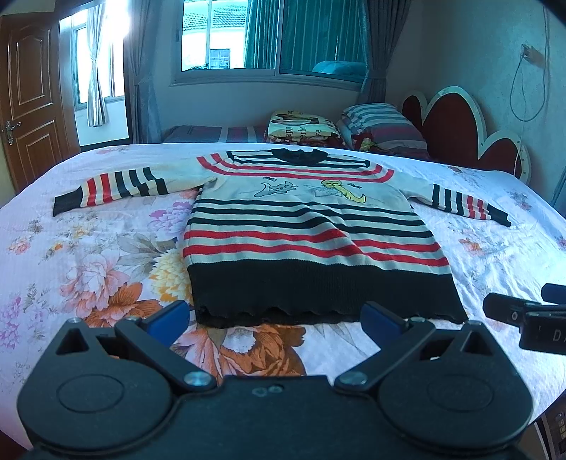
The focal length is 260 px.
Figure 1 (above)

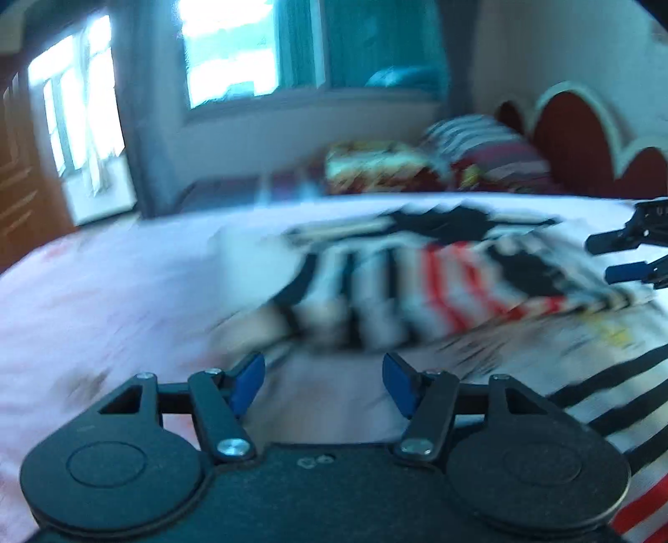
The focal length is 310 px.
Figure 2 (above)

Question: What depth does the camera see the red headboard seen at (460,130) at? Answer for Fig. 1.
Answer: ~53.1 inches.

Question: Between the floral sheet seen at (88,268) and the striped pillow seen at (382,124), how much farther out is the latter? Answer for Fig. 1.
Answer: ~48.8 inches.

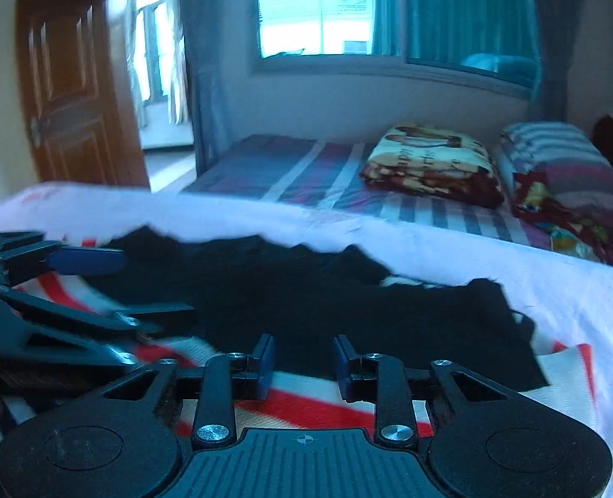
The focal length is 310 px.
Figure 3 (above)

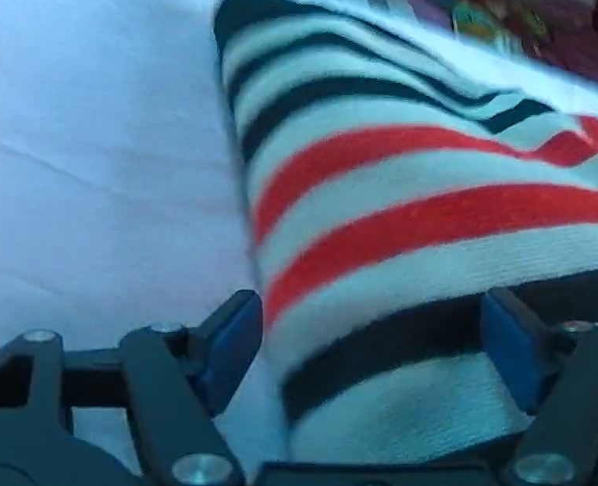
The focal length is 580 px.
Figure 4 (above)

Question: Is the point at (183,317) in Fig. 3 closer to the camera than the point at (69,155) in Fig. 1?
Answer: Yep.

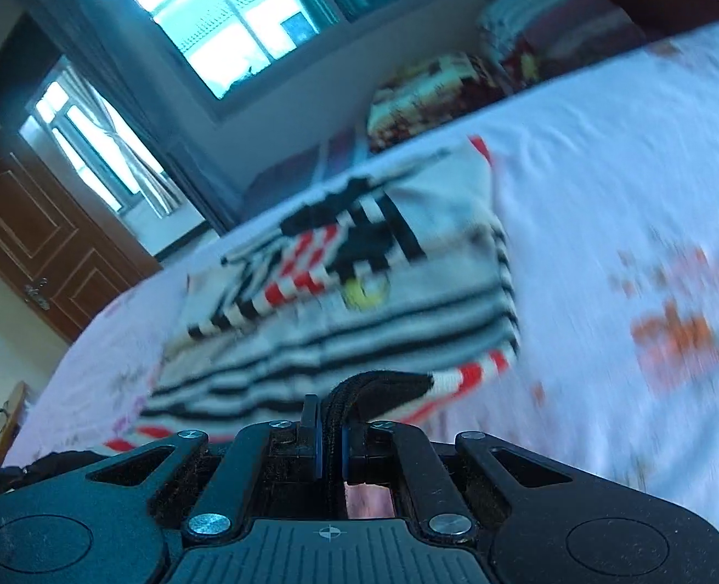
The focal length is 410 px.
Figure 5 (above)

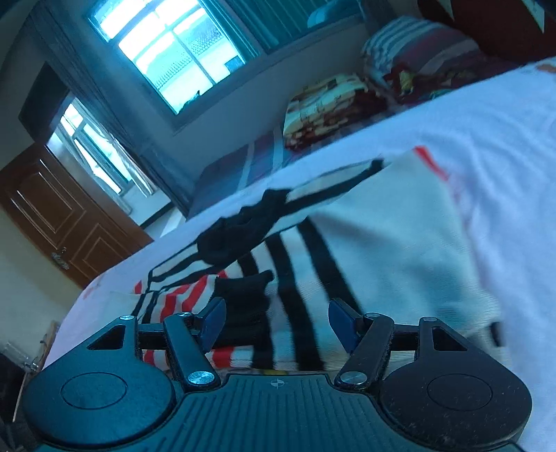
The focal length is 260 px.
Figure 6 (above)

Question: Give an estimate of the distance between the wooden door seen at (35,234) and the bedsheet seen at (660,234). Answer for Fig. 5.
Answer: ~106.0 inches.

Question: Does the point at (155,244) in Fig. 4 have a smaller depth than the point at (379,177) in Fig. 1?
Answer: Yep.

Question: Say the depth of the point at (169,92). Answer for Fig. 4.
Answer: ~10.5 inches.

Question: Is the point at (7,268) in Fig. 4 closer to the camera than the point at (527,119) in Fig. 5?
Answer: Yep.

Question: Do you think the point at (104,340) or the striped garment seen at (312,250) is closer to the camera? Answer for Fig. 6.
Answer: The point at (104,340).

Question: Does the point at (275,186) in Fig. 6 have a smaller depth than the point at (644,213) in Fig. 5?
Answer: Nope.

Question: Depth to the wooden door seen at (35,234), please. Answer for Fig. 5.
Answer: ~72.9 inches.

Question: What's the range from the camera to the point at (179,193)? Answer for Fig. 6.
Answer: ~70.5 inches.

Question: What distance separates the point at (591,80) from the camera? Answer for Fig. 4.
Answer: ~47.9 inches.

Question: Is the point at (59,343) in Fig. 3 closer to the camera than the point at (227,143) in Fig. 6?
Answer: Yep.

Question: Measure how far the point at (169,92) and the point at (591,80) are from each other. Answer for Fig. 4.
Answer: ~49.1 inches.

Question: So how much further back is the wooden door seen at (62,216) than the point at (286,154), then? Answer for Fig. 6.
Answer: ~18.5 inches.

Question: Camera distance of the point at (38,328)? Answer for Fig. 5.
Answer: ~70.9 inches.

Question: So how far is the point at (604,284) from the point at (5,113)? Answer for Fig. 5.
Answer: ~123.8 inches.

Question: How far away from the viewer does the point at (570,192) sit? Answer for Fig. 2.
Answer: ~47.2 inches.

